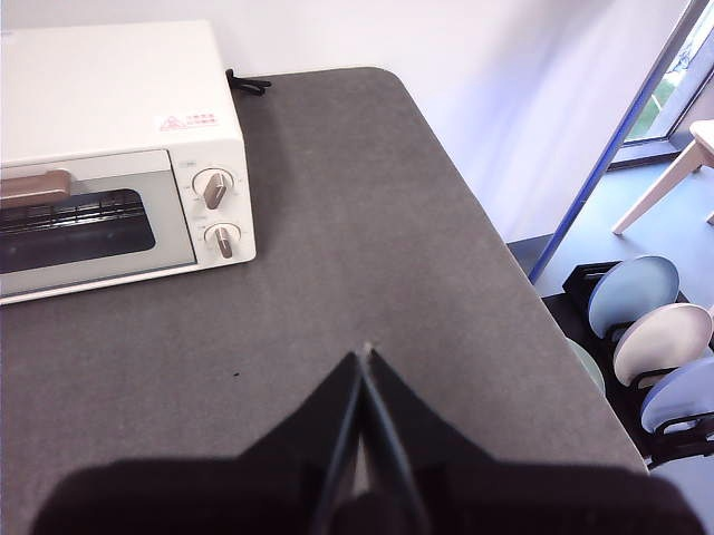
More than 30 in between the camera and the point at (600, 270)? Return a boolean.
True
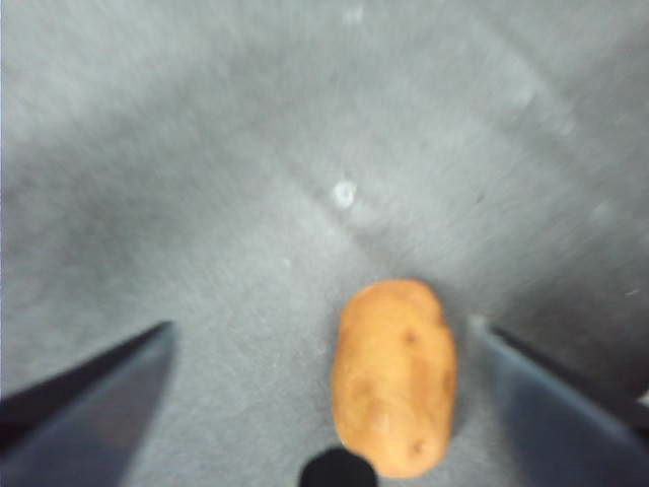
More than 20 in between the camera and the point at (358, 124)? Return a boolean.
False
